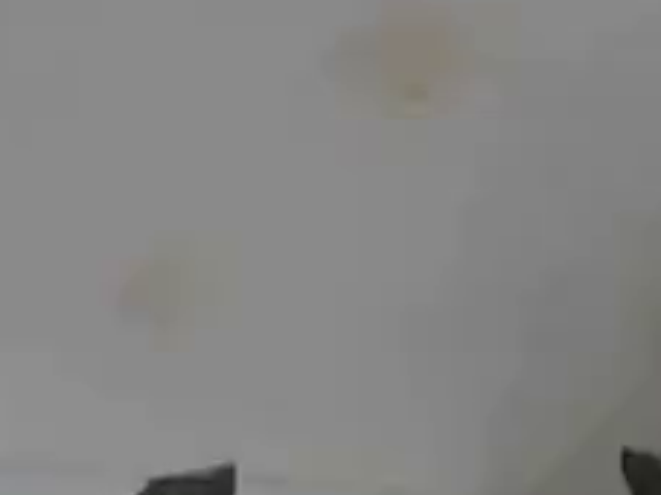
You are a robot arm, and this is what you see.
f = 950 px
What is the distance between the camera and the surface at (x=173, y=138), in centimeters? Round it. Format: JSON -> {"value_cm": 65}
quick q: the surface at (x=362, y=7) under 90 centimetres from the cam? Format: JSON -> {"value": true}
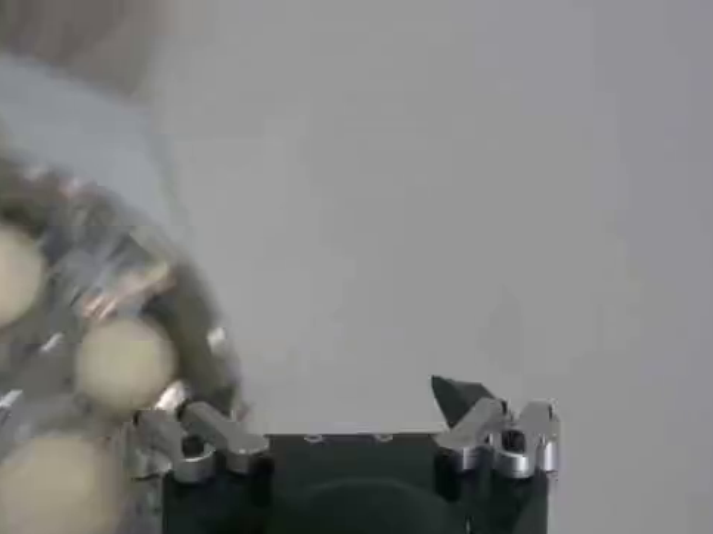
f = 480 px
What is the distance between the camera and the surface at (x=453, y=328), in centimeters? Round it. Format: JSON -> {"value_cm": 45}
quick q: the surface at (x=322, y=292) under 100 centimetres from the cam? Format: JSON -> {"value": true}
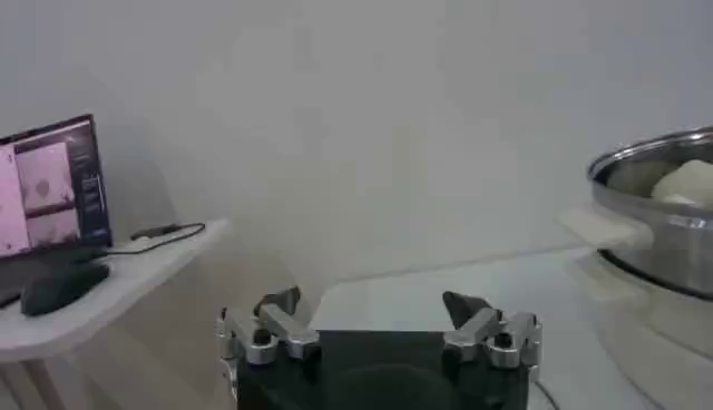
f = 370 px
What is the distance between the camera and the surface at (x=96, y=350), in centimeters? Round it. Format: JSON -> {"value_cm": 103}
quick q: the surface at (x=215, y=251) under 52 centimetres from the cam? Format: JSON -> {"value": false}
